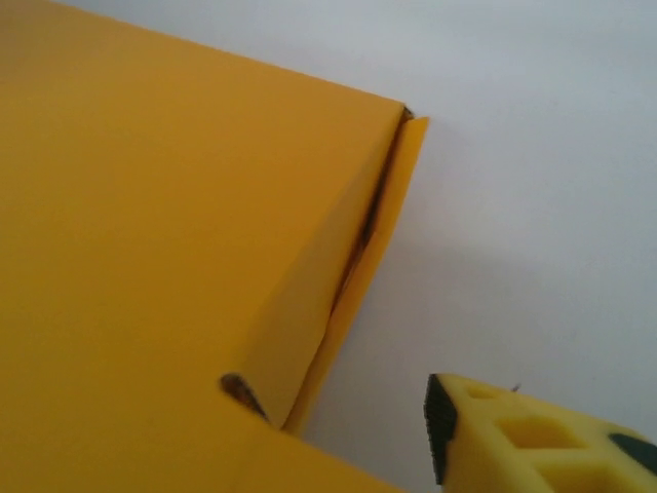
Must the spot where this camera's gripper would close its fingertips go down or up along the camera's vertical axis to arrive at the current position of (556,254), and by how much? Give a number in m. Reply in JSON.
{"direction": "up", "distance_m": 0.033}

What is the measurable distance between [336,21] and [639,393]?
19.4 cm

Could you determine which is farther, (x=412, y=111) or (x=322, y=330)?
(x=412, y=111)

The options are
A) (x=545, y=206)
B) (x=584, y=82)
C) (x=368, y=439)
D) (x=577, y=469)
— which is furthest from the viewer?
(x=584, y=82)

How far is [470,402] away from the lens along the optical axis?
0.08 meters

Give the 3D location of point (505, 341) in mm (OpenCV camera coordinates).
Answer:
(59, 32, 135)

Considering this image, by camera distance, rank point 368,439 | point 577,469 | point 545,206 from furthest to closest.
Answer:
point 545,206 > point 368,439 > point 577,469

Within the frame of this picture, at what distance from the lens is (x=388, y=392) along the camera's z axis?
0.13m

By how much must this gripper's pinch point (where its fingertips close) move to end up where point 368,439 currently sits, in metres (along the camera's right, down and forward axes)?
(0.011, 0.024, 0.031)

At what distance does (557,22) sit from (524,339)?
0.510ft

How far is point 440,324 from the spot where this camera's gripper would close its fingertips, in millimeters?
58

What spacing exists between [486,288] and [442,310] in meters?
0.02

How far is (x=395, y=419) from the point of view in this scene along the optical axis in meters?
0.13

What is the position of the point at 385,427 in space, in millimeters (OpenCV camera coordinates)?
(17, 57, 125)

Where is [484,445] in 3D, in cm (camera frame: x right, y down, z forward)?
(2.4, 3.1, 6.2)

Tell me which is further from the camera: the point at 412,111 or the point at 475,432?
the point at 412,111

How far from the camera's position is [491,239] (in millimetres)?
149

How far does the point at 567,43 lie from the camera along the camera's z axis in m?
0.18

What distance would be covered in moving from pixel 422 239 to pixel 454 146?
0.04 metres

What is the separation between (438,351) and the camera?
0.439 ft

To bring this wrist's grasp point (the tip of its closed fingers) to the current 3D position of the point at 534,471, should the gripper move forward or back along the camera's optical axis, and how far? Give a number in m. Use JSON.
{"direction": "back", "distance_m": 0.036}

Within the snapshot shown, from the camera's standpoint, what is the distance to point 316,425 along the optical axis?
0.13 metres

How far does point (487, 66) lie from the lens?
180 millimetres

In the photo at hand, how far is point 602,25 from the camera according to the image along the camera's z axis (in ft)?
0.62

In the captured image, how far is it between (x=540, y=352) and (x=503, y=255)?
0.117ft

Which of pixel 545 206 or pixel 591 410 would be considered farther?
pixel 545 206

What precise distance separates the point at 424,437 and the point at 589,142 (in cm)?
13.5
